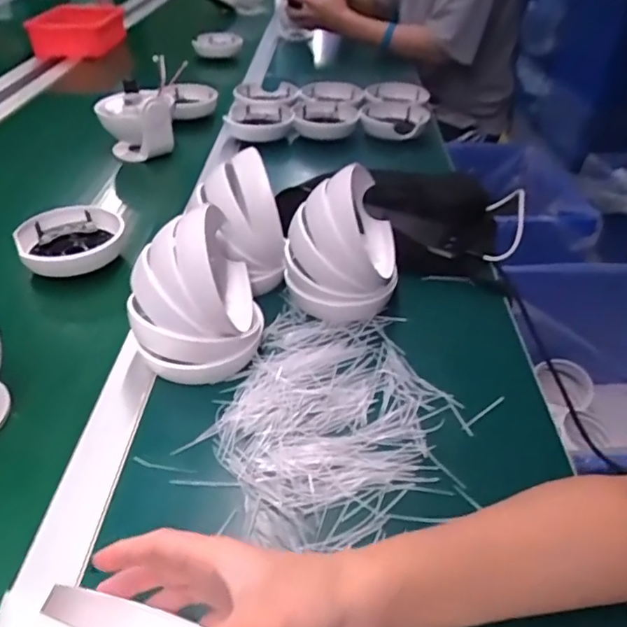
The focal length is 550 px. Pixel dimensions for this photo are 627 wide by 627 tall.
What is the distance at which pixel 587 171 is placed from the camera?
200.3cm

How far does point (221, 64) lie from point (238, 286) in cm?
101.0

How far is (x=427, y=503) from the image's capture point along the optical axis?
405 mm

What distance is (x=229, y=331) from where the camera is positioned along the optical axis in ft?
1.534

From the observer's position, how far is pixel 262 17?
193.0 cm

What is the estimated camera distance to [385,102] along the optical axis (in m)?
1.006

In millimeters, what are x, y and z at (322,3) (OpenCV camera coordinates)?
(24, -792, 1413)

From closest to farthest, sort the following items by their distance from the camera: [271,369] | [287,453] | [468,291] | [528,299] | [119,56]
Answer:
1. [287,453]
2. [271,369]
3. [468,291]
4. [528,299]
5. [119,56]

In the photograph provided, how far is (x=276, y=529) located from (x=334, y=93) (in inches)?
33.69

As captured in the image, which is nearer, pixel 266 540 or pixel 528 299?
pixel 266 540

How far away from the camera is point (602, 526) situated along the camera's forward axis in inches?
12.24

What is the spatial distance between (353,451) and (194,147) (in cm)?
72.6

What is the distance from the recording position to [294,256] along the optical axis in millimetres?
546

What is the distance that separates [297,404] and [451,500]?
146mm

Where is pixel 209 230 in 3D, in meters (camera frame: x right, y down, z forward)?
(-0.099, -0.079, 0.527)

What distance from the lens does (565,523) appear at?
1.028ft

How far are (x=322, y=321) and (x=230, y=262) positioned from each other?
0.361 ft

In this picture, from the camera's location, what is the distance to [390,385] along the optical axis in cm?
49.2

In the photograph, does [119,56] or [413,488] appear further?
[119,56]

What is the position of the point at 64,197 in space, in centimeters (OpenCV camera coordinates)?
(-47.8, -22.2, 106.1)

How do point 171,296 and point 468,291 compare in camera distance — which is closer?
point 171,296

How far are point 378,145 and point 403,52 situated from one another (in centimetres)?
61.4

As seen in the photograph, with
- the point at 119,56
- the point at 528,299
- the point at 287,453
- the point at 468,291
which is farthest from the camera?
the point at 119,56
